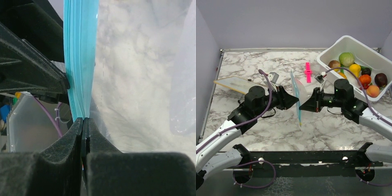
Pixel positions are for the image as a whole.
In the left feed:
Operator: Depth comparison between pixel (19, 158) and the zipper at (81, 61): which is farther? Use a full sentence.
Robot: From the camera's viewpoint, the farther of pixel (19, 158) and the zipper at (81, 61) is the zipper at (81, 61).
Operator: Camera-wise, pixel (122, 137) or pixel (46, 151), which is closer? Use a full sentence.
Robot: Comparing how far pixel (122, 137) and pixel (46, 151) are from the camera, the nearer is pixel (46, 151).
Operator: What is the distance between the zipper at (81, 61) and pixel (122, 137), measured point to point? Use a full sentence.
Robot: As the crow flies, the zipper at (81, 61) to pixel (122, 137) is 30.1 centimetres.
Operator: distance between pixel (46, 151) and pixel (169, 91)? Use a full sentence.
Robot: The segment joining pixel (46, 151) and pixel (169, 91) has a length of 31.1 centimetres.
